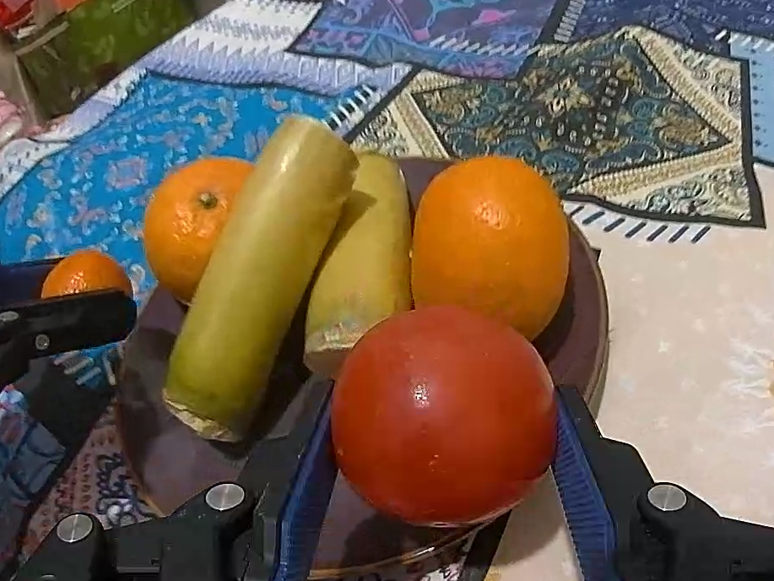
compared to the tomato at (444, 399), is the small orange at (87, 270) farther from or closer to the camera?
Farther.
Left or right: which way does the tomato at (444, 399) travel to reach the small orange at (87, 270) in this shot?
Left.
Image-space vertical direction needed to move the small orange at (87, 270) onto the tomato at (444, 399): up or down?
Down.
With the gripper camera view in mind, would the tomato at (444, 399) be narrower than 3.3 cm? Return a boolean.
False
